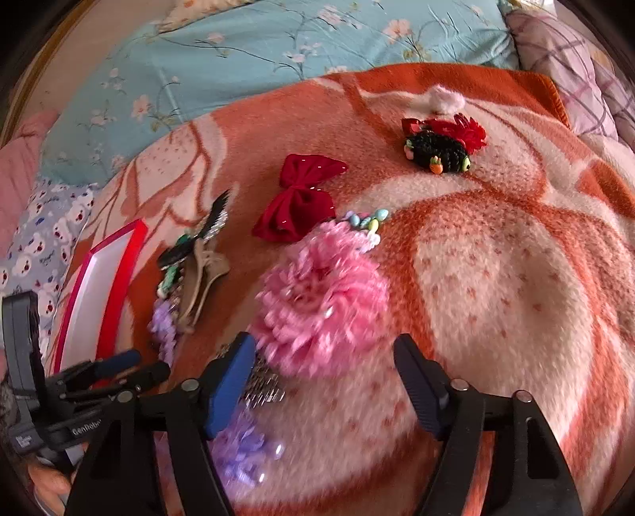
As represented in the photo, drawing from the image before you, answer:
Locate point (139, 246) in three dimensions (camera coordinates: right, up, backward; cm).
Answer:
(-29.9, 4.3, -31.8)

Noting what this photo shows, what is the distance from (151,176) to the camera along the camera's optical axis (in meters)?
0.41

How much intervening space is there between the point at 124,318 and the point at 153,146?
1.305 ft

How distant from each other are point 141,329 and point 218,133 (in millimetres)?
365

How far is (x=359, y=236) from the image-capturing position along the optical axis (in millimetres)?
147

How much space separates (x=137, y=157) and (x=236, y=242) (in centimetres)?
45.6

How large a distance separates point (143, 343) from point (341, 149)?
33.9 centimetres

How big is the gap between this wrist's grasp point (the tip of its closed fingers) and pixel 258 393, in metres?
0.06

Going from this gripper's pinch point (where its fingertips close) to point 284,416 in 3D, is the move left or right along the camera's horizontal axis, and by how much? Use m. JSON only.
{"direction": "left", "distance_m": 0.024}

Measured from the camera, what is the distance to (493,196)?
0.573ft

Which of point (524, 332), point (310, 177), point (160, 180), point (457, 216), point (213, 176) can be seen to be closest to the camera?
point (524, 332)

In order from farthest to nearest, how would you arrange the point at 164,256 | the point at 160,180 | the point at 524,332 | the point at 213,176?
the point at 160,180 → the point at 213,176 → the point at 164,256 → the point at 524,332

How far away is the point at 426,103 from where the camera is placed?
28.4cm

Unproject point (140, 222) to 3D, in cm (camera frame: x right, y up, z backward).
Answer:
(-30.6, 8.4, -32.3)

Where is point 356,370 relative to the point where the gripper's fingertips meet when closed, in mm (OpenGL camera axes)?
(19, -21, -7)

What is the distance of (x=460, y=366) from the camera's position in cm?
11.7

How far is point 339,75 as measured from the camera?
1.141 feet

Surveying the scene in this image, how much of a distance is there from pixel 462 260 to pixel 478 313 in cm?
4.2

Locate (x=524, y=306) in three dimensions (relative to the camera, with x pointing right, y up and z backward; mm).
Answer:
(134, -23, -121)

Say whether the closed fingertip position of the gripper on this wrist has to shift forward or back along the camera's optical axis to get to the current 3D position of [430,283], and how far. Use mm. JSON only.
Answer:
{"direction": "forward", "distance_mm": 25}

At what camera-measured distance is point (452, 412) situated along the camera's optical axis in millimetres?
61

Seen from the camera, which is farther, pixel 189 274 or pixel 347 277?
pixel 189 274

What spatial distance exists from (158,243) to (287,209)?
249 mm

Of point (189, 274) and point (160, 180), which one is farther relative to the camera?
point (160, 180)

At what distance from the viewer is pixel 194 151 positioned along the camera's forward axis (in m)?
0.40

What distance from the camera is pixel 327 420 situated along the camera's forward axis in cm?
12.1

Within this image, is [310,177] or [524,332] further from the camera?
[310,177]
